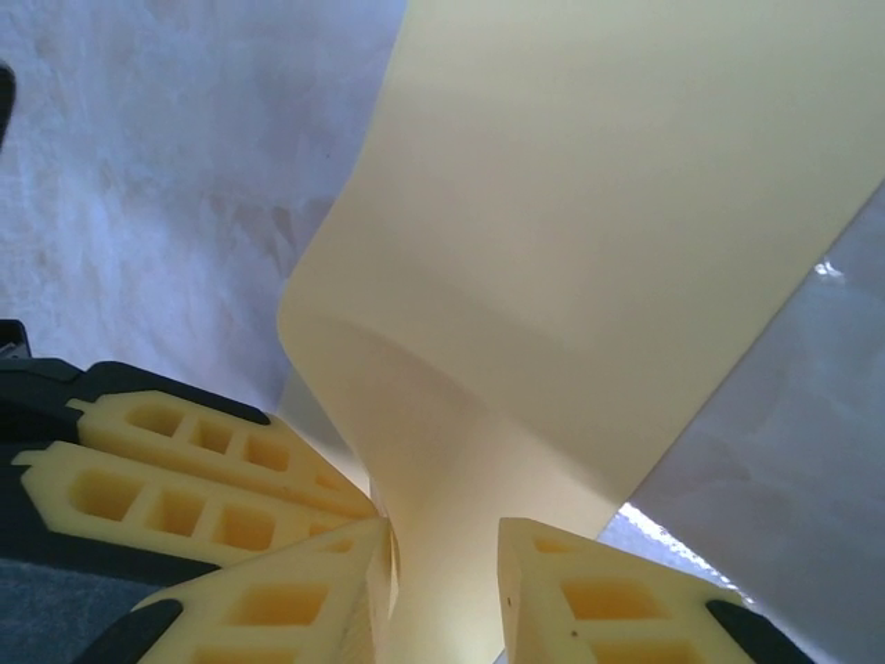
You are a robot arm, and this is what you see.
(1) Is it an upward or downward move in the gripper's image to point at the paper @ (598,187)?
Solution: Up
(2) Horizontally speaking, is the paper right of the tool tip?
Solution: Yes
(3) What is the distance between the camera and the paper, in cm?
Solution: 10 cm
